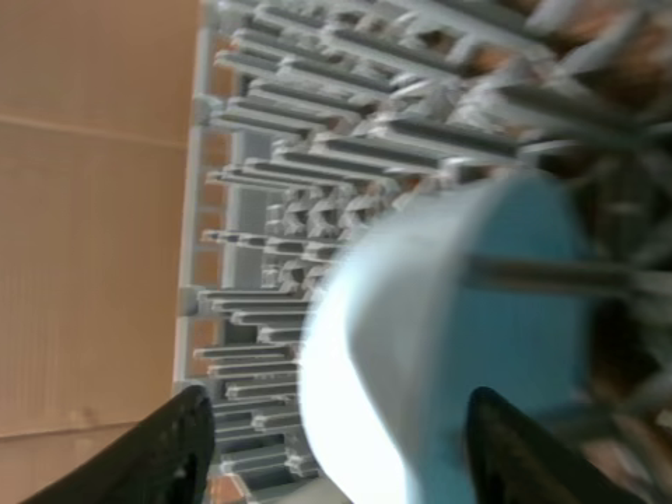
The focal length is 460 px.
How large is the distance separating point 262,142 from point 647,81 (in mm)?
367

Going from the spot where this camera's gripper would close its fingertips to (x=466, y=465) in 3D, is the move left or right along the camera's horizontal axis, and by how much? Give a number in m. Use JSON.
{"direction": "right", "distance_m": 0.028}

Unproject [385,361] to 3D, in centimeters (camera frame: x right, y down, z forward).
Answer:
(1.0, 2.2, 9.2)

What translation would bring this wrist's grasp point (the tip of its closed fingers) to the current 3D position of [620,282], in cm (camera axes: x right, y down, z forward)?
(10.3, -2.3, 6.6)

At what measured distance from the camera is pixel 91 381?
59.0cm

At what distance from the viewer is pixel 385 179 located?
0.30 meters

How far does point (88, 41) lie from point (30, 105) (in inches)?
4.19

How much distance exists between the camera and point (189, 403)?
0.290 ft

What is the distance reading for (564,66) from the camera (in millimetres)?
184

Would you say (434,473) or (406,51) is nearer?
(434,473)

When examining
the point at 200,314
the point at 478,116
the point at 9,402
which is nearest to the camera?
the point at 478,116

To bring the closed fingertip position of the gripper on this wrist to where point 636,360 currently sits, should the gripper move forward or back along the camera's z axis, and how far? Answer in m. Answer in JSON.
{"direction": "forward", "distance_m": 0.067}

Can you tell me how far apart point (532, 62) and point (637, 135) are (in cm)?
6.2

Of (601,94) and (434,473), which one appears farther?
(601,94)

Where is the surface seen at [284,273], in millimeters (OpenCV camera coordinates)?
(-47, 20, 423)

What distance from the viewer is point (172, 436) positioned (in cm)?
8.0

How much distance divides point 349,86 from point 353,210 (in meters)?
0.09

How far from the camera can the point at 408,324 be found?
0.09m

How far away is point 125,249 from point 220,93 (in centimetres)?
26.5

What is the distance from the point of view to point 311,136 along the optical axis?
40.8 centimetres

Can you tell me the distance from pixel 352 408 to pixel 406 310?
0.02 metres

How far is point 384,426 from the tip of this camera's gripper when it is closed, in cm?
1.3

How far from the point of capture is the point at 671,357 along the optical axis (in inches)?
5.93

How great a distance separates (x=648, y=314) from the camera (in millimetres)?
158

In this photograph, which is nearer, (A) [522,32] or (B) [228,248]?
(A) [522,32]

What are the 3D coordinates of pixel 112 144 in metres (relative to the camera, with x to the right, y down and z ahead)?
(-0.286, -0.137, 0.577)

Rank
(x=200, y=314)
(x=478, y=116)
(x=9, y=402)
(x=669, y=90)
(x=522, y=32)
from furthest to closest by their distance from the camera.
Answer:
(x=9, y=402) → (x=200, y=314) → (x=478, y=116) → (x=522, y=32) → (x=669, y=90)
